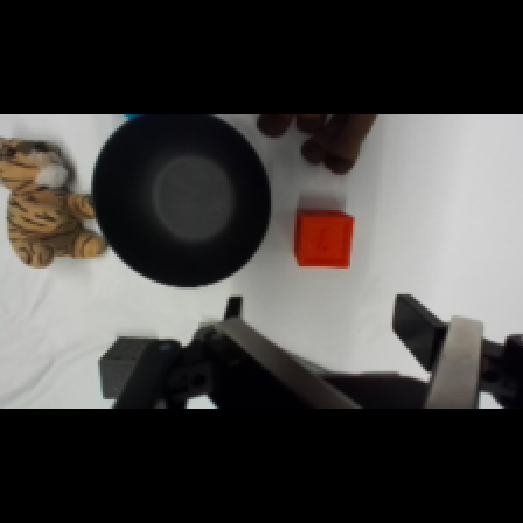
<question>Would it be false to say the striped tiger toy is to the left of the red cube at [323, 239] from the camera's view?</question>
<answer>no</answer>
<question>If a cloth is pulled across the picture starting from the right edge, which gets covered first: the red cube at [323, 239] or the striped tiger toy?</question>
<answer>the red cube</answer>
<question>If the camera pans left, will the black bowl at [180, 199] drift toward the middle of the frame?</question>
<answer>yes</answer>
